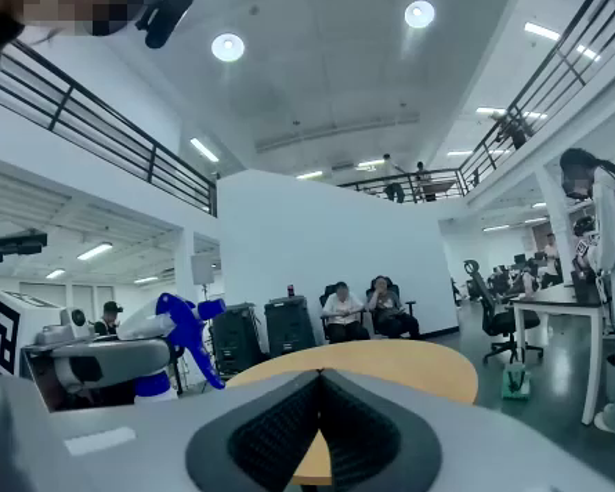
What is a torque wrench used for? A torque wrench is used to tighten a nut or bolt to a set amount of torque.
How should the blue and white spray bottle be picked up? Grip its body gently, avoiding the trigger.
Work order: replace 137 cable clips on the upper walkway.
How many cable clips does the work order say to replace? The work order says to replace 137 cable clips.
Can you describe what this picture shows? A wide-angle view of a bright two-level office or workshop, with a round wooden-topped table, two people seated by a white wall, other people around the room, and a blue and white spray bottle on the left.
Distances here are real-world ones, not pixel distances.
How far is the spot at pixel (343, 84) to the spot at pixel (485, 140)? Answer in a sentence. Between the spot at pixel (343, 84) and the spot at pixel (485, 140), the distance is 286 cm.
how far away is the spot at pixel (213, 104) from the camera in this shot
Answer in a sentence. The spot at pixel (213, 104) appears at a camera distance of 364 cm.
